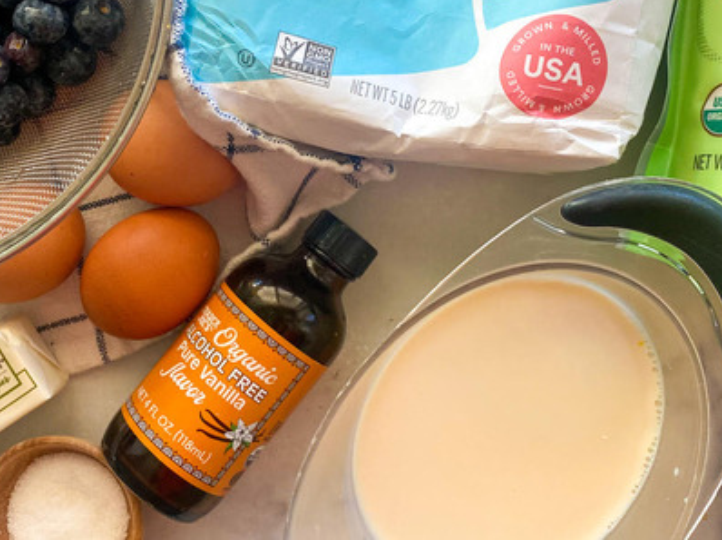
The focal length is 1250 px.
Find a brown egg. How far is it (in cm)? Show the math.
Pixel: (149, 272)
Edge pixels: (87, 318), (209, 225)
Size in the image = √((209 − 87)² + (318 − 225)²) = 153 px
Actual size ≈ 5.3 cm
Depth = focal length × actual size / size in the image = 1250 × 5.3 / 153 = 43.3 cm
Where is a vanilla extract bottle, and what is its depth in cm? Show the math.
Pixel: (236, 372)
Edge pixels: (138, 495), (352, 231)
Size in the image = √((352 − 138)² + (495 − 231)²) = 340 px
Actual size ≈ 11.6 cm
Depth = focal length × actual size / size in the image = 1250 × 11.6 / 340 = 42.6 cm
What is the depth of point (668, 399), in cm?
42.5
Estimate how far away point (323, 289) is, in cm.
43.9
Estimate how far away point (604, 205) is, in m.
0.401
